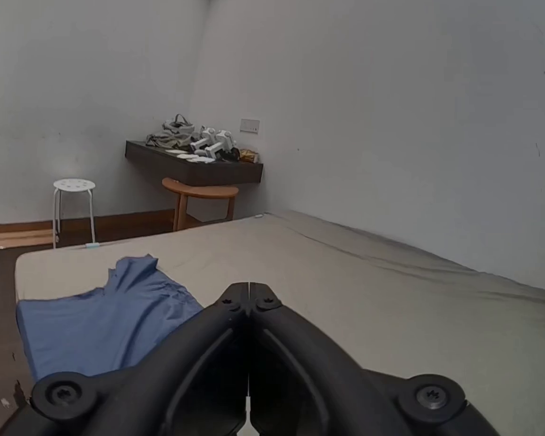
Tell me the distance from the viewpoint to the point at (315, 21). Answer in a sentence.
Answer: The camera sees the point at (315, 21) at a depth of 140 centimetres.
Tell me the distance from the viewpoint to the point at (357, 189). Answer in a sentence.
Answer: The camera sees the point at (357, 189) at a depth of 146 centimetres.
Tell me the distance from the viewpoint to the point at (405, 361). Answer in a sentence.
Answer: The camera sees the point at (405, 361) at a depth of 56 centimetres.
